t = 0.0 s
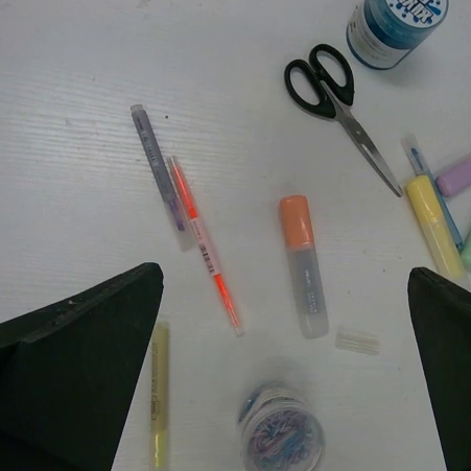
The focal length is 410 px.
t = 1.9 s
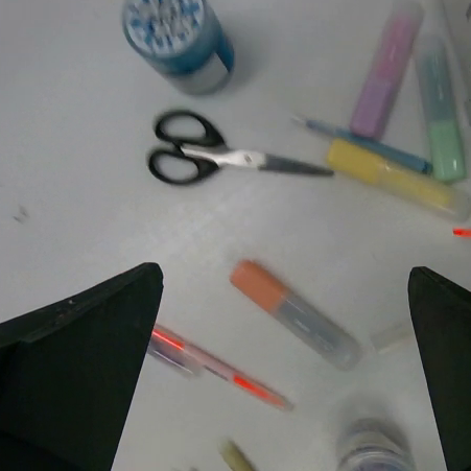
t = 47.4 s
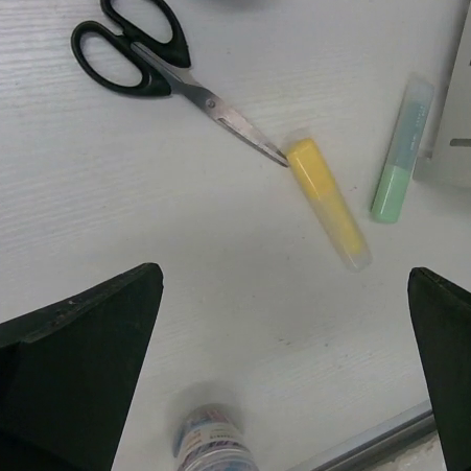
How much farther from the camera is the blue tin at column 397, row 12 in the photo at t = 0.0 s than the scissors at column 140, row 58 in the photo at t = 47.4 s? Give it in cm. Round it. 7 cm.
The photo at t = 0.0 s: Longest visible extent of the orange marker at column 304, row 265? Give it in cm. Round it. 12 cm.
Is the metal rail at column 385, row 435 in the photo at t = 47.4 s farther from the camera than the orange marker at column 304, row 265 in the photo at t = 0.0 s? Yes.
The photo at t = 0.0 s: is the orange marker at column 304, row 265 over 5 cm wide No.
